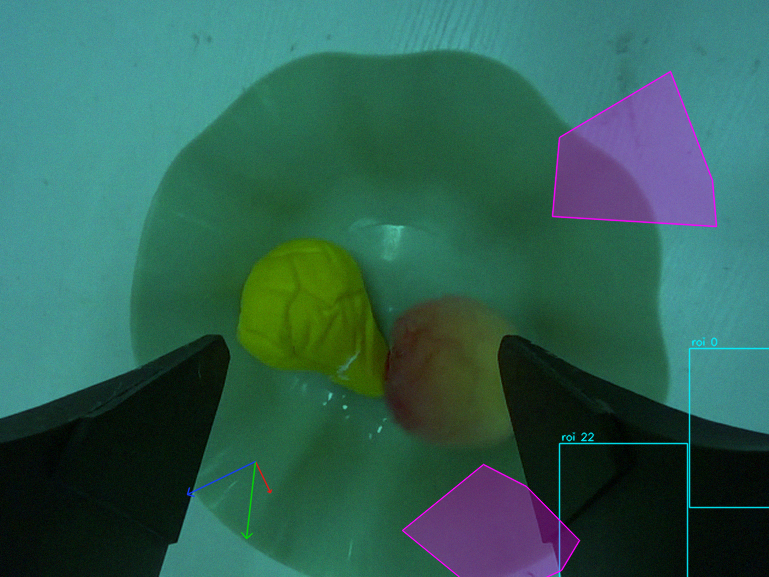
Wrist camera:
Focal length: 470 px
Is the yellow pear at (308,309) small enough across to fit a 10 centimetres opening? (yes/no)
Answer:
Yes.
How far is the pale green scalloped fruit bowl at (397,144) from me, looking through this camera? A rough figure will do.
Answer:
~21 centimetres.
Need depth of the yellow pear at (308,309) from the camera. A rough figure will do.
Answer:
~20 centimetres.
